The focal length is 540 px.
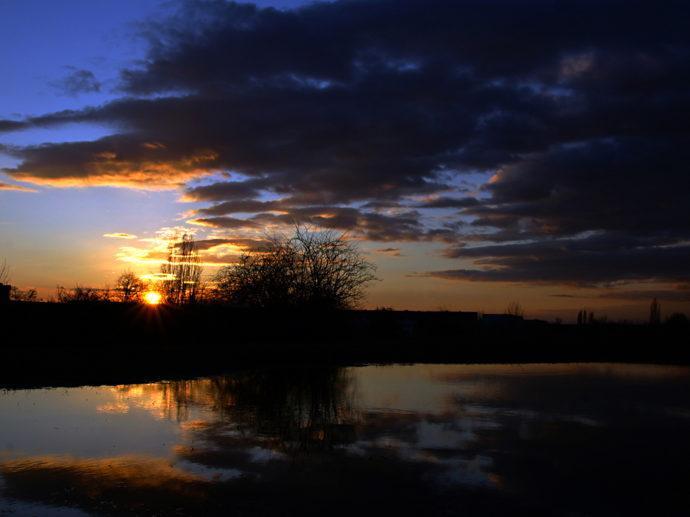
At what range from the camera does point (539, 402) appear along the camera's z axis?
10275 millimetres

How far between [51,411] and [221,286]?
2454 cm

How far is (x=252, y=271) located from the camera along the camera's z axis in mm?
32763

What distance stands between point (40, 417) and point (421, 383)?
832 cm

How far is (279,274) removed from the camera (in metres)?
32.4

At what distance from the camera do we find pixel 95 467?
19.6 feet

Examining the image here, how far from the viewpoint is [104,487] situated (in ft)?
17.5

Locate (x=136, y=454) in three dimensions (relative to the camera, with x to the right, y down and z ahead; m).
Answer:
(-2.49, 2.34, 6.56)

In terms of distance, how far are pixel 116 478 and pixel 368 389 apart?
728 cm

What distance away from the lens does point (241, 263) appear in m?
33.2

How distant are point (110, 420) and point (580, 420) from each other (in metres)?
7.35

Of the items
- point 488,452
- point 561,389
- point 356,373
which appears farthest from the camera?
point 356,373

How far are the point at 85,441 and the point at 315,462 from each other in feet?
10.5

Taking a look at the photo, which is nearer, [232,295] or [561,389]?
[561,389]

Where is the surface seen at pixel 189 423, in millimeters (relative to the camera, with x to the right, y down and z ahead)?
(-2332, 2498, 8251)

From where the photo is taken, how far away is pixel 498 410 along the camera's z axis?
9.46 metres

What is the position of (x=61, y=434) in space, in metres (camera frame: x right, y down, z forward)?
(-3.89, 2.42, 7.56)

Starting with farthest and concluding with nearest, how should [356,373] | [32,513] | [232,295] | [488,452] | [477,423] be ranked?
[232,295], [356,373], [477,423], [488,452], [32,513]

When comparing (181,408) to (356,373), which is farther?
(356,373)

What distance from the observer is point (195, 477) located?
5.63 metres

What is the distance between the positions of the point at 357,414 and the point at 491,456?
312 cm

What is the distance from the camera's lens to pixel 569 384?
1314 cm

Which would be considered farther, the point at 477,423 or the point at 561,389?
the point at 561,389
